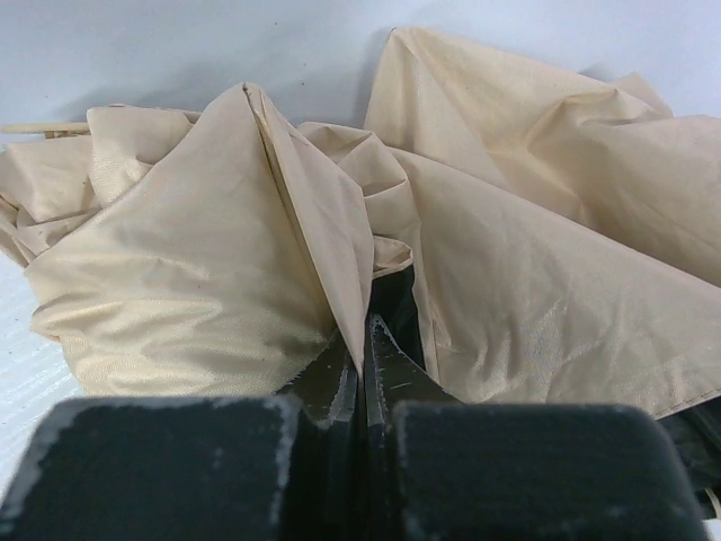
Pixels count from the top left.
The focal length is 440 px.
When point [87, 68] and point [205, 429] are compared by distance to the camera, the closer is point [205, 429].
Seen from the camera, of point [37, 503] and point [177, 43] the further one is point [177, 43].
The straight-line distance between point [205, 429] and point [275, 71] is 17.3cm.
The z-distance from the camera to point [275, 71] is 17.8cm.
